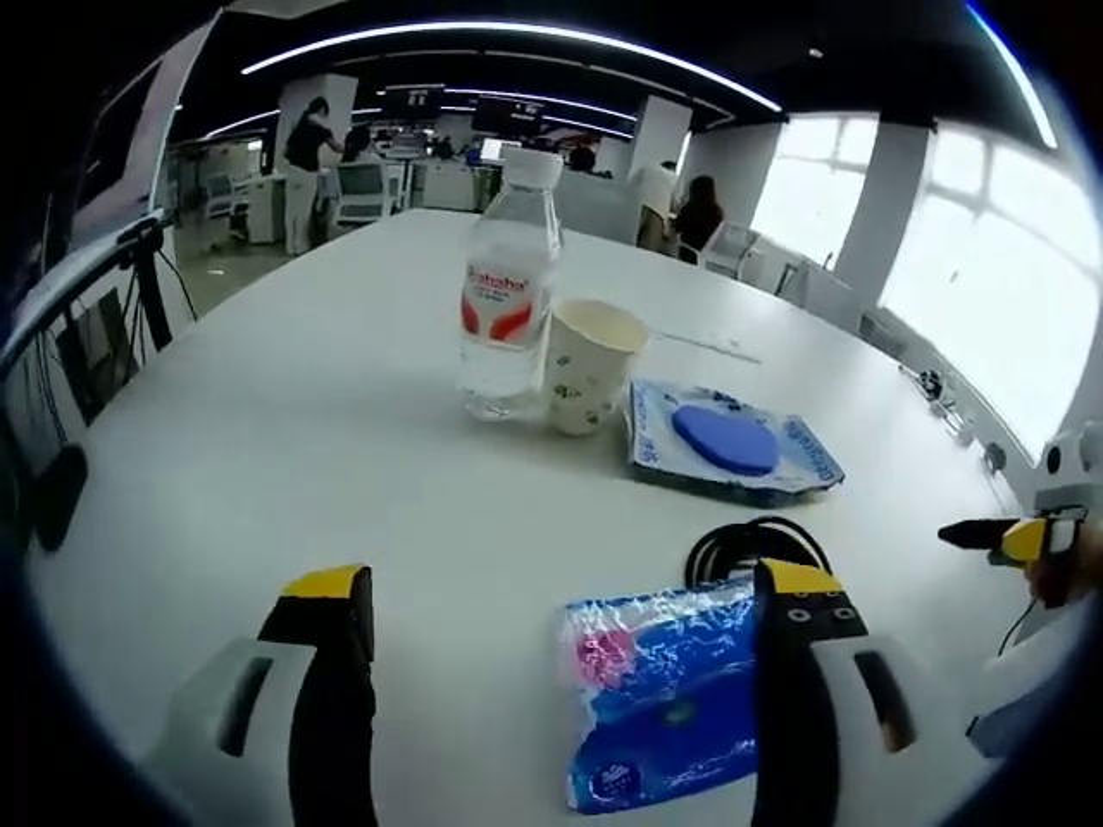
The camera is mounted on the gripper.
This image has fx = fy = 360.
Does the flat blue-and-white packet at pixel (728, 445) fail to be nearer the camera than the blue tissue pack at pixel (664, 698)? yes
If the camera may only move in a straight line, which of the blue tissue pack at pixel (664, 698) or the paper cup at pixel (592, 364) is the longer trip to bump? the paper cup
